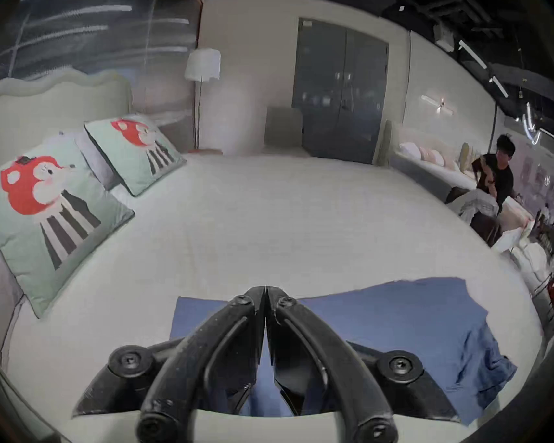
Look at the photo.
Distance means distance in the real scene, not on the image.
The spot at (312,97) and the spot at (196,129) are 1.68 m apart.
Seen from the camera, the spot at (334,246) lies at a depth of 0.43 m.
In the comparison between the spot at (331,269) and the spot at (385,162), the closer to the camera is the spot at (331,269).
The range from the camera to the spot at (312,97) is 2.16 m.
